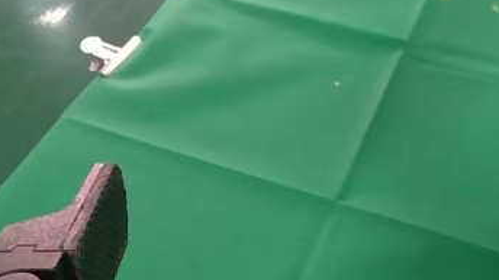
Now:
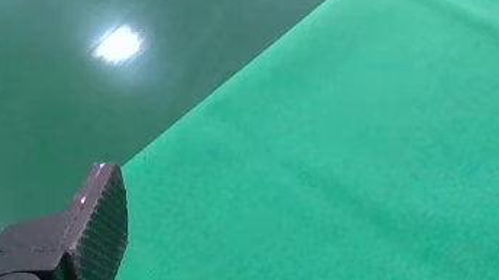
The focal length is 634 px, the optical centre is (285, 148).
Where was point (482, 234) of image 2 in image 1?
out of view
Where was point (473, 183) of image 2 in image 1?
out of view
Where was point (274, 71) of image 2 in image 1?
out of view
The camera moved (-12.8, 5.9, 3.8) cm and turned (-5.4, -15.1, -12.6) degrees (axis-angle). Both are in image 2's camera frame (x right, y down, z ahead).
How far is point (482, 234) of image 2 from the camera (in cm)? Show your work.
Same point in image 1: out of view, so can't triangulate
Depth ≈ 48.2 cm
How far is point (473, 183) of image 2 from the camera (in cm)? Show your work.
Same point in image 1: out of view, so can't triangulate
Depth ≈ 50.6 cm
